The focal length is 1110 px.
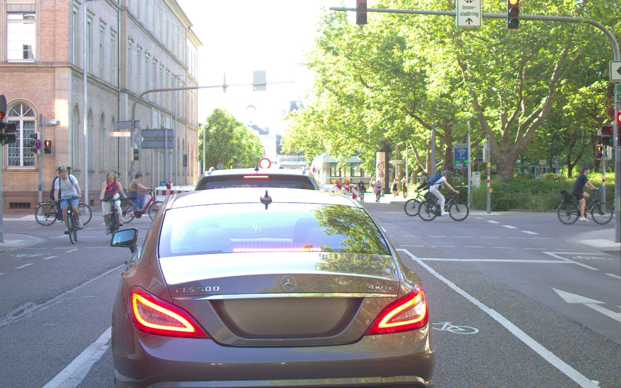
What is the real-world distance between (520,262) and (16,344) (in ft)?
40.2

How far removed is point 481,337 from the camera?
10.8 meters

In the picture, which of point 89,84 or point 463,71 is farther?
point 463,71

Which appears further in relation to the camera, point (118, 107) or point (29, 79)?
point (118, 107)

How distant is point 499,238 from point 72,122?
71.8 ft

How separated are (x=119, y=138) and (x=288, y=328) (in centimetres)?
4920

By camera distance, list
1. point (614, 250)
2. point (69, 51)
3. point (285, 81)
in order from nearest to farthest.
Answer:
point (614, 250) < point (69, 51) < point (285, 81)

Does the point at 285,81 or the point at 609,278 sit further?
the point at 285,81

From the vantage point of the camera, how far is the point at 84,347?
10.1m

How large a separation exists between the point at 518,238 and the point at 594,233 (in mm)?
3094

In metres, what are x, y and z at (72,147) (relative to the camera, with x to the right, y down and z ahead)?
(-9.44, -1.68, 44.32)

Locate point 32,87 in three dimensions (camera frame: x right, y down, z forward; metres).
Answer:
(-11.04, -4.10, 44.36)

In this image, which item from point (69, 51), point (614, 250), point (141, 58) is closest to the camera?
point (614, 250)

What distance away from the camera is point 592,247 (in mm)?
25875

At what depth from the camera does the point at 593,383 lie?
8.32 metres

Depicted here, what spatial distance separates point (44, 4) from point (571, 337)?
122 ft

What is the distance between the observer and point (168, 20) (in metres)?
69.7

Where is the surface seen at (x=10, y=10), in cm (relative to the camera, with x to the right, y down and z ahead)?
(-1191, -713, 4434)

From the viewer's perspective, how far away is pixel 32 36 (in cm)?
4451

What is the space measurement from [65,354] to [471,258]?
509 inches

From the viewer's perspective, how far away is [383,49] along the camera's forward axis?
78.0 metres

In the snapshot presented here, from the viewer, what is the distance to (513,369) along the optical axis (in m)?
8.99

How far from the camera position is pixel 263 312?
5691mm
